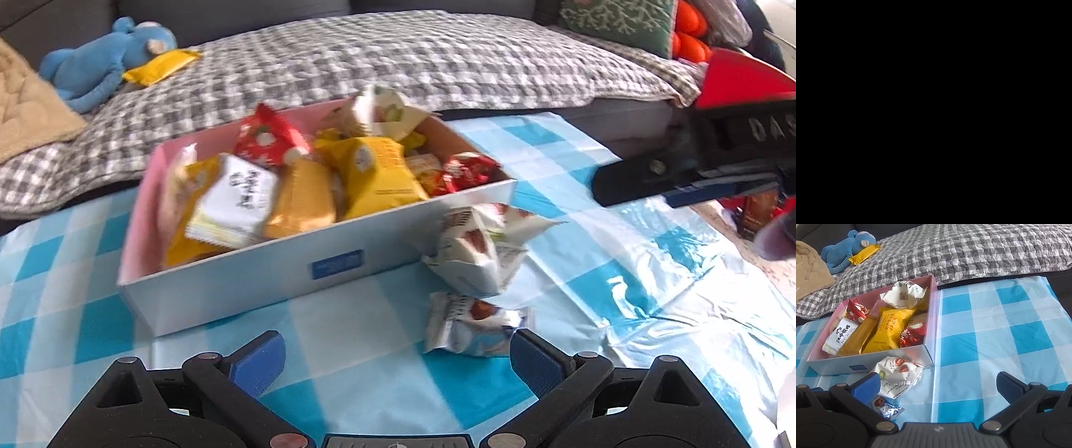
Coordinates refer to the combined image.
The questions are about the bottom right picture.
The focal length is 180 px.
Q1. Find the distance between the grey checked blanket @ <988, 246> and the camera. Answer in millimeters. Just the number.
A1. 362

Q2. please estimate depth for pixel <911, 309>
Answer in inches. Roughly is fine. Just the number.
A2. 13

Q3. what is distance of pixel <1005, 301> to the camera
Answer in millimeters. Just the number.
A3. 308

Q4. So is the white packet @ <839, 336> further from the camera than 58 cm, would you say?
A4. no

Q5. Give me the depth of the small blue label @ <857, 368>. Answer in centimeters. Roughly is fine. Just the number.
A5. 27

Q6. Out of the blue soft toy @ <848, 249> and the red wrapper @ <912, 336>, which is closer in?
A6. red wrapper

